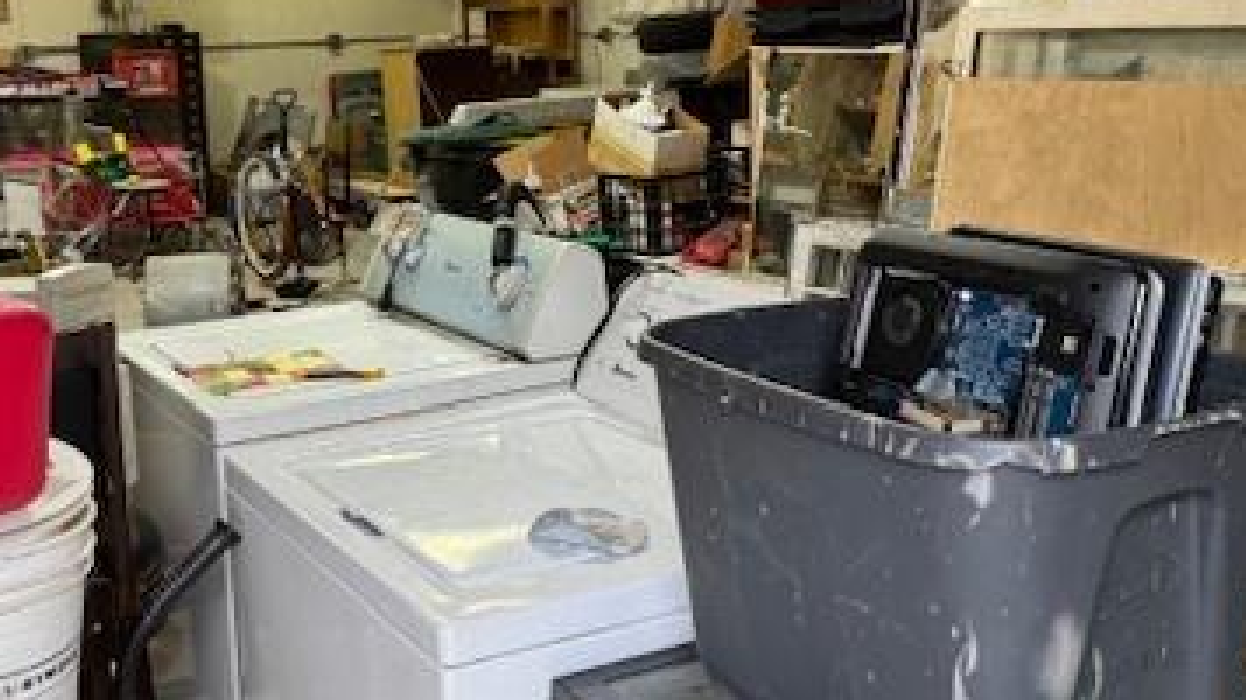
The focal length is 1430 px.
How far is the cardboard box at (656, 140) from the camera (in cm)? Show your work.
Opposite edges: (589, 135), (708, 145)
Physical size: about 32.8 cm
Size in pixels = sqrt((708 - 589)^2 + (145 - 135)^2) = 119 px
Depth = focal length * physical size / size in pixels = 1430 * 32.8 / 119 = 394.2 cm
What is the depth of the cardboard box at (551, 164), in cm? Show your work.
Opposite edges: (499, 170), (589, 142)
Physical size: about 28.7 cm
Size in pixels = sqrt((589 - 499)^2 + (170 - 142)^2) = 94 px
Depth = focal length * physical size / size in pixels = 1430 * 28.7 / 94 = 436.6 cm
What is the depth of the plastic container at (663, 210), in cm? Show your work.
Opposite edges: (599, 214), (715, 214)
Physical size: about 31.7 cm
Size in pixels = 715 - 599 = 116 px
Depth = focal length * physical size / size in pixels = 1430 * 31.7 / 116 = 390.8 cm
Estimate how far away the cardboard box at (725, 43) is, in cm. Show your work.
Opposite edges: (737, 6), (721, 80)
Physical size: about 27.6 cm
Size in pixels = sqrt((737 - 721)^2 + (80 - 6)^2) = 76 px
Depth = focal length * physical size / size in pixels = 1430 * 27.6 / 76 = 519.3 cm
